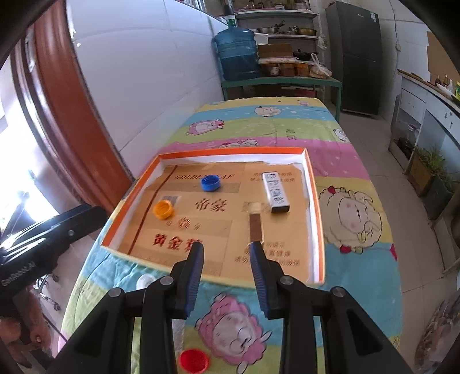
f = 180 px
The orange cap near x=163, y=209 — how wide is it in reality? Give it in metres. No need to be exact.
0.03 m

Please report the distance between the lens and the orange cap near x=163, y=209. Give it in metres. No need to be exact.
0.26 m

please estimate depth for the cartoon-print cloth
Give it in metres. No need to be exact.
0.15 m

